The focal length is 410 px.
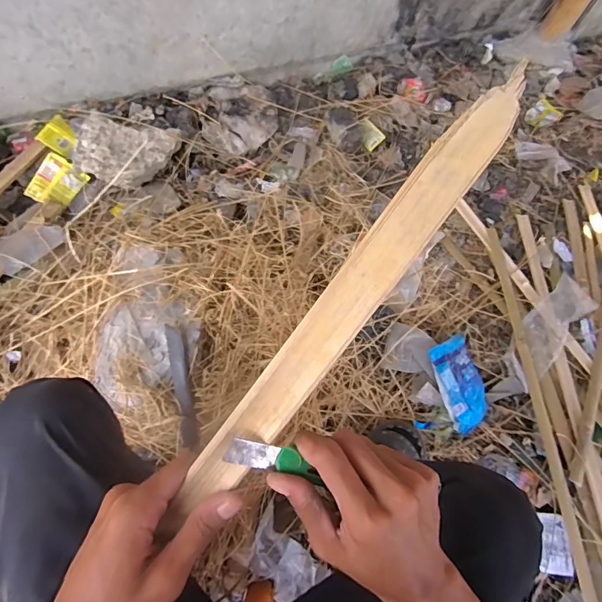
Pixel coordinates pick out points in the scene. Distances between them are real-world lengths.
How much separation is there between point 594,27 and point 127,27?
150.7 centimetres

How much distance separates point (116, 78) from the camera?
1.025 meters

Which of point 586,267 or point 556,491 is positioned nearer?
point 556,491

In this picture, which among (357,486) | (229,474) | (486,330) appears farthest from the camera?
(486,330)

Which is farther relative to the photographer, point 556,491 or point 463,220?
point 463,220

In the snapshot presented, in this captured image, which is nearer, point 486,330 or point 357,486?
point 357,486

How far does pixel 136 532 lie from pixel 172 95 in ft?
3.642

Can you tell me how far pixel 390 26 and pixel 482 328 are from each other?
890 mm

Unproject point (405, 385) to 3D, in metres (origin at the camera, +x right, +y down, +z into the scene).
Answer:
(0.228, 0.185, 0.904)

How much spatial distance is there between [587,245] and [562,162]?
268 mm

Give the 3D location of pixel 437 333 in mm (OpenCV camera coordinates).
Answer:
(322, 77, 969)

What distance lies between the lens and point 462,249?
1.084m

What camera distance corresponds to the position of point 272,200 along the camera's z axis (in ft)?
3.490

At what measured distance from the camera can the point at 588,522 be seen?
83.0 cm

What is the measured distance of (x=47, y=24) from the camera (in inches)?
34.39

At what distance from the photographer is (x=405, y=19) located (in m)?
1.180

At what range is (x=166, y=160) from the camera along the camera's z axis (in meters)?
1.005

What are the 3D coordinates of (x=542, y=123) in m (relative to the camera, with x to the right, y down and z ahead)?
(0.763, -0.560, 1.295)

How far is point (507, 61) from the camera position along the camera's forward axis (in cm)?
135.0

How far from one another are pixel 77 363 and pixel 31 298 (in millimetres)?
202

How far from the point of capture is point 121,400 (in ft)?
2.544

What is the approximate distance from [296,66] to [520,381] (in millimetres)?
1044

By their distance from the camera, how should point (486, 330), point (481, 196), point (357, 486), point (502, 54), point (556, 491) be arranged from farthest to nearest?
1. point (502, 54)
2. point (481, 196)
3. point (486, 330)
4. point (556, 491)
5. point (357, 486)
